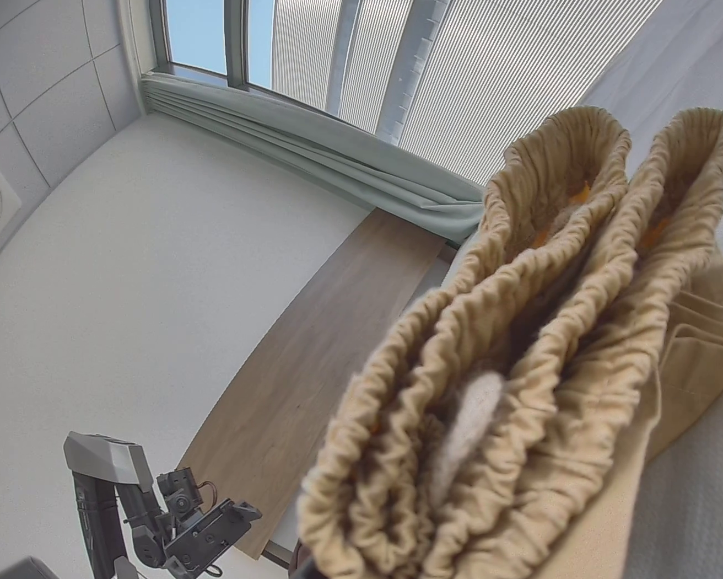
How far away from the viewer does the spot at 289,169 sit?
about 155.7cm
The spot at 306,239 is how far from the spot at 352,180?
about 34.2cm
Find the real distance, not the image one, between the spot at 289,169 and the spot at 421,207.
about 80.4cm
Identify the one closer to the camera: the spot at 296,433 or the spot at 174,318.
the spot at 296,433
